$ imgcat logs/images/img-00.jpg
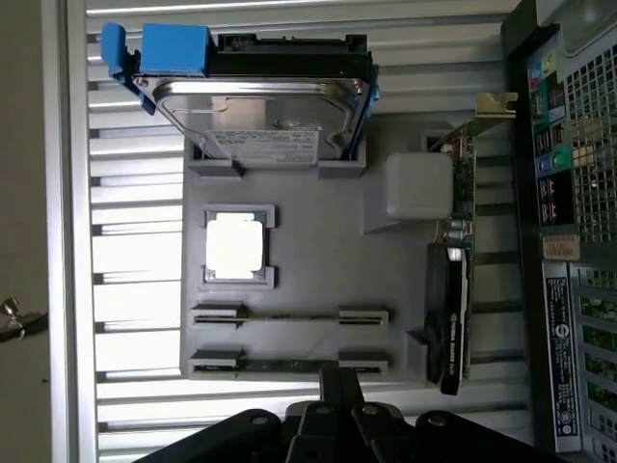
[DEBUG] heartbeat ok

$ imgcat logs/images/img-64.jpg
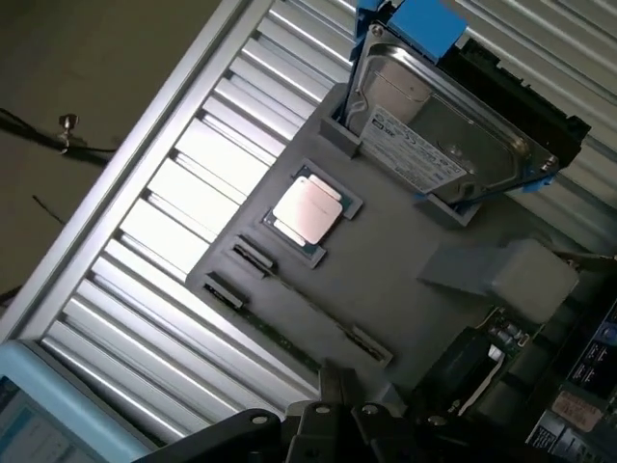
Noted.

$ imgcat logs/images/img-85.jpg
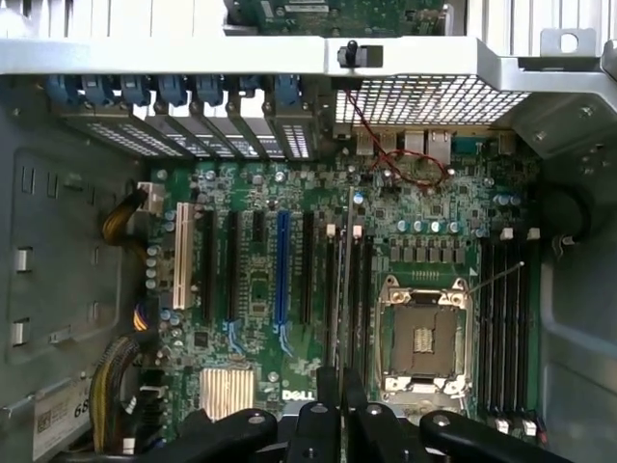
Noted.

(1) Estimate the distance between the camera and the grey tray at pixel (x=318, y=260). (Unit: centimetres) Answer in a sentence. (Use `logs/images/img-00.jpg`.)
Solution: Relative to the camera, the grey tray at pixel (x=318, y=260) sits at a depth of 29.8 cm.
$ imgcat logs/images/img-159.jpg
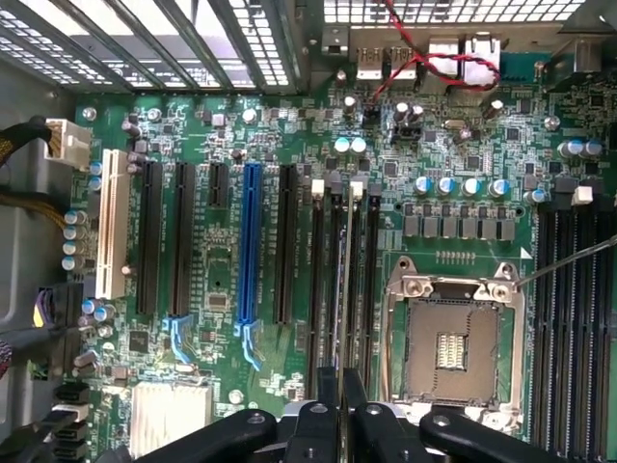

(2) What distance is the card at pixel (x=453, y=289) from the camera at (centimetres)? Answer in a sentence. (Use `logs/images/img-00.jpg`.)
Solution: The scene depth at the card at pixel (x=453, y=289) is 22.5 cm.
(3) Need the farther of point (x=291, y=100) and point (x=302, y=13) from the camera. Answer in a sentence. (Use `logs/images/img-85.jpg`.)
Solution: From the camera's viewpoint, the farther of point (x=291, y=100) and point (x=302, y=13) is point (x=302, y=13).
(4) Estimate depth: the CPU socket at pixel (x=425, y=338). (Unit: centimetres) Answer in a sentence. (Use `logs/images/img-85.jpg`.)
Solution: Relative to the camera, the CPU socket at pixel (x=425, y=338) sits at a depth of 30.8 cm.
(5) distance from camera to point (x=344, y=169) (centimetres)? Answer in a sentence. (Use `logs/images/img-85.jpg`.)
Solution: The distance from the camera to point (x=344, y=169) is 31.6 cm.
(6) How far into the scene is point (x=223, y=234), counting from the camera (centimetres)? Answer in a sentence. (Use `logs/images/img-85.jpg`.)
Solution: The photo places point (x=223, y=234) at a depth of 31.9 cm.
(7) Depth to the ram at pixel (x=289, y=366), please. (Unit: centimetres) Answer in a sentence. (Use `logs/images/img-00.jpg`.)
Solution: Seen from the camera, the ram at pixel (x=289, y=366) lies at a depth of 28.8 cm.
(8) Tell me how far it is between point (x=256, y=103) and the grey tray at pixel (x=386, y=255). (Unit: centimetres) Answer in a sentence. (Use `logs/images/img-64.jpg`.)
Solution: The Euclidean distance from point (x=256, y=103) to the grey tray at pixel (x=386, y=255) measures 16.1 cm.
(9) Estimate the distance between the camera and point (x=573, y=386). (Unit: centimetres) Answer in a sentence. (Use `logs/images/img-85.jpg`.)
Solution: The estimated depth of point (x=573, y=386) from the camera is 26.2 cm.
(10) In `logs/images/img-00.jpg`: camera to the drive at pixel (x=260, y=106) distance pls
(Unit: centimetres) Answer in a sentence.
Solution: The drive at pixel (x=260, y=106) appears at a camera distance of 17.1 cm.
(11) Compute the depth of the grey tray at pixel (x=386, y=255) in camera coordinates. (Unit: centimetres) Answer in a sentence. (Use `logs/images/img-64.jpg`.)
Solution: Relative to the camera, the grey tray at pixel (x=386, y=255) sits at a depth of 29.7 cm.
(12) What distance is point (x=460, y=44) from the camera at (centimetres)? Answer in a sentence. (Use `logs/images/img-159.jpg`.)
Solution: The distance from the camera to point (x=460, y=44) is 19.1 cm.
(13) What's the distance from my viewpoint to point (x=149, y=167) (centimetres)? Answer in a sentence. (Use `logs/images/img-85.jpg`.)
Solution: The range from the camera to point (x=149, y=167) is 32.4 cm.
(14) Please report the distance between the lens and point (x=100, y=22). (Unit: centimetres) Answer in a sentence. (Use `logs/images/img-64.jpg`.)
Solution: The distance from the camera to point (x=100, y=22) is 113.1 cm.
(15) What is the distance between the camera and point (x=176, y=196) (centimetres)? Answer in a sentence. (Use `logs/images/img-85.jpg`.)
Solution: Measured from the camera, point (x=176, y=196) is 32.2 cm away.
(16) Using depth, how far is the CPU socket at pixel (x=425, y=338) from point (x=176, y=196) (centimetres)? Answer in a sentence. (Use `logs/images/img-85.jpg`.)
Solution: The real-world distance between the CPU socket at pixel (x=425, y=338) and point (x=176, y=196) is approximately 23.8 cm.
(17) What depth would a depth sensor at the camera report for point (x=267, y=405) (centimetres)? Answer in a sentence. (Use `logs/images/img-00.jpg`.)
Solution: The z-distance from the camera to point (x=267, y=405) is 30.3 cm.
